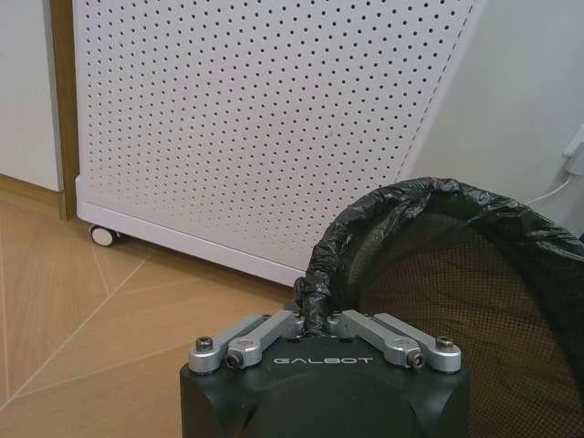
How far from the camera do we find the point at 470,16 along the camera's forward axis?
1.442ft

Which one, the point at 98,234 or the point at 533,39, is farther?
the point at 533,39

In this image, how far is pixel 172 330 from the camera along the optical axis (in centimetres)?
60.1

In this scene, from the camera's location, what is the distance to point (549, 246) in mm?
219

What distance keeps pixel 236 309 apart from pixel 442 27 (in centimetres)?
55.2

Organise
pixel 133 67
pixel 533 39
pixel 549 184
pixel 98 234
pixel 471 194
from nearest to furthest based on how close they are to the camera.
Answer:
pixel 471 194, pixel 133 67, pixel 98 234, pixel 533 39, pixel 549 184

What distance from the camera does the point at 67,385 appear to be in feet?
1.576

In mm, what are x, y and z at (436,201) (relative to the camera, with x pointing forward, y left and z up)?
(240, -96, 15)

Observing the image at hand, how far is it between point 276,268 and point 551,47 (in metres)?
0.858

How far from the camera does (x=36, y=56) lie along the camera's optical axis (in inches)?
22.73

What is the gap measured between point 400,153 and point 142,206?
453 millimetres

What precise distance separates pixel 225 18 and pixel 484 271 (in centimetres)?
44.8

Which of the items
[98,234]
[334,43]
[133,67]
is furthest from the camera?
[98,234]

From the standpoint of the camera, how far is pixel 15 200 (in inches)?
30.55

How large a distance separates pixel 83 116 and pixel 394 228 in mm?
571

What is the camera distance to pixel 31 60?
1.910ft

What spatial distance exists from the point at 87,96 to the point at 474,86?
89.9cm

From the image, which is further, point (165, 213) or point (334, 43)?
point (165, 213)

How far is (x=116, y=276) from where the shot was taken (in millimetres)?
671

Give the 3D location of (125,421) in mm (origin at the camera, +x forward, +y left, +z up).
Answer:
(462, 217, -255)

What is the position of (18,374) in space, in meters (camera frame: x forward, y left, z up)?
(0.476, 0.366, -0.201)

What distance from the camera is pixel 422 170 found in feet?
3.491

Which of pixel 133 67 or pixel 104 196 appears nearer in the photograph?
pixel 133 67
